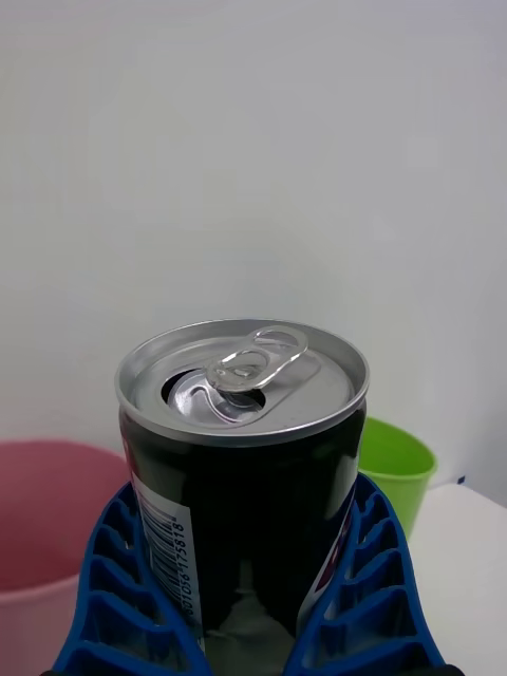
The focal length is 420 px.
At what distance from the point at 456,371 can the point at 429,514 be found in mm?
262

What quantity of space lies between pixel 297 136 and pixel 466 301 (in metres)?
0.427

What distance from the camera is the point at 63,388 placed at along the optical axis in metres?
0.355

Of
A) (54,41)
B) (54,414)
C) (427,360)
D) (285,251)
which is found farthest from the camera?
(427,360)

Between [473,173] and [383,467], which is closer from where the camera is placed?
[383,467]

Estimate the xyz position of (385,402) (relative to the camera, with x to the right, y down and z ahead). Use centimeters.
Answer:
(20.3, 9.6, 63.1)

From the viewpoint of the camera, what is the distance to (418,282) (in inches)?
23.27

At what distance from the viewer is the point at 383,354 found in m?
0.594

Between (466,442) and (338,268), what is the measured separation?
56.7 centimetres

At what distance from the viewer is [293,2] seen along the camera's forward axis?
1.201ft

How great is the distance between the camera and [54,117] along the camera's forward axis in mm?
295

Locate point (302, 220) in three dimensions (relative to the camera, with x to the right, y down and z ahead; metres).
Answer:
(0.054, -0.129, 0.445)

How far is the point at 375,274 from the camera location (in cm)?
53.3

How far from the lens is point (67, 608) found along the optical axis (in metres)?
0.222

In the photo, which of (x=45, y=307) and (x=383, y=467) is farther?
(x=383, y=467)

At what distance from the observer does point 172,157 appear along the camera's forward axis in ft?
1.151

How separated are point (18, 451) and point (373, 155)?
0.467 metres
